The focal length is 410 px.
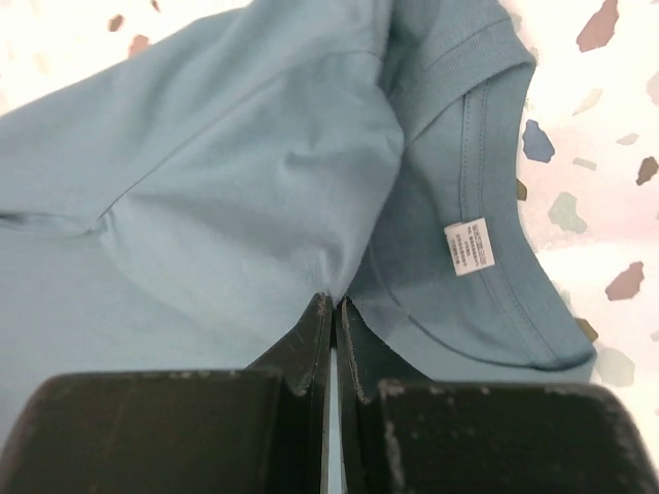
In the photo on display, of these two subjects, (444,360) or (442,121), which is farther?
(444,360)

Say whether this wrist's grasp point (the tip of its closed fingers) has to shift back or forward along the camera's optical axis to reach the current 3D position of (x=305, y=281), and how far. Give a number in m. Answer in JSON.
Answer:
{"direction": "forward", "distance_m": 0.071}

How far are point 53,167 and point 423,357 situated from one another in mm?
266

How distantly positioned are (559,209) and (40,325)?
0.387 m

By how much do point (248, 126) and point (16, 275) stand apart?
0.815 feet

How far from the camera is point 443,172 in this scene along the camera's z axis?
0.209 m

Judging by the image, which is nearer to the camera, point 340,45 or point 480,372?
point 340,45

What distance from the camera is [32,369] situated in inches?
13.71

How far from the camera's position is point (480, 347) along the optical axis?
226 mm

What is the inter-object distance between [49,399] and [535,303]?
0.218 meters

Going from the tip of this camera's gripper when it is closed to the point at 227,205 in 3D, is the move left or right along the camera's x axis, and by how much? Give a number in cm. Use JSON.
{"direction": "left", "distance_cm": 6.2}

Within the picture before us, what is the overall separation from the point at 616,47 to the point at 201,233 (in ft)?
0.738

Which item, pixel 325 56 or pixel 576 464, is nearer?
pixel 576 464

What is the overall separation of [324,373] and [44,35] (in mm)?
313

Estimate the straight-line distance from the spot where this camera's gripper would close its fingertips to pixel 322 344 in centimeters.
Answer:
5.4

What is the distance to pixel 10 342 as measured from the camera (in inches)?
13.61

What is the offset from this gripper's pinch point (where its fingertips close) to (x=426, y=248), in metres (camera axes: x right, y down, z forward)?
(0.050, -0.021, 0.073)

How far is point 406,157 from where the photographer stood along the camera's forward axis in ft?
0.702

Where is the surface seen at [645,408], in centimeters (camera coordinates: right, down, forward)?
(16.0, 8.0, 20.8)

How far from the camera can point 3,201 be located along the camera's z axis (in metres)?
0.279

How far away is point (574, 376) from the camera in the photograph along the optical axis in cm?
20.9

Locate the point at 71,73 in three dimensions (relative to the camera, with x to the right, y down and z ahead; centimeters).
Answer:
(-17.7, -11.9, 26.5)

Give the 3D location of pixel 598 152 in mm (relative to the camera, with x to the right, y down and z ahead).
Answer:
(122, -47, 187)

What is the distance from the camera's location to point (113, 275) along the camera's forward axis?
29.1 cm

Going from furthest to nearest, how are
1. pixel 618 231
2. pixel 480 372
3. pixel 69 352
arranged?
pixel 69 352
pixel 480 372
pixel 618 231

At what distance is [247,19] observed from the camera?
206mm

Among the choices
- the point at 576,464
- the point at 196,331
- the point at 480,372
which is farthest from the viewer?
the point at 196,331
